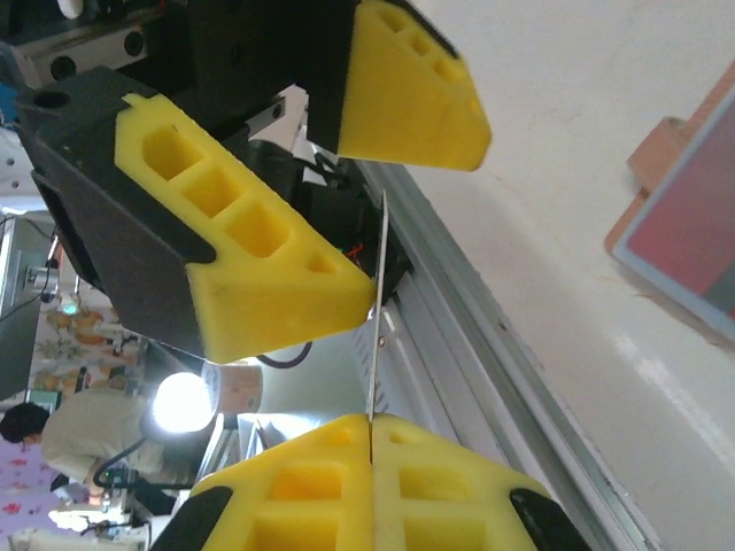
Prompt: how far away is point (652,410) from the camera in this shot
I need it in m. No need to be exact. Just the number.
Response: 0.19

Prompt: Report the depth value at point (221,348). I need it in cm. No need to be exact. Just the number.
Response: 9

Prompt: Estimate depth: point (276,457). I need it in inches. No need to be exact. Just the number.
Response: 3

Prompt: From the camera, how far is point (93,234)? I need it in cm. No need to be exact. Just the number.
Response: 9

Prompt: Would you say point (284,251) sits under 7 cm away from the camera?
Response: no

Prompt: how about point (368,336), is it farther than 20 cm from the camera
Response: yes

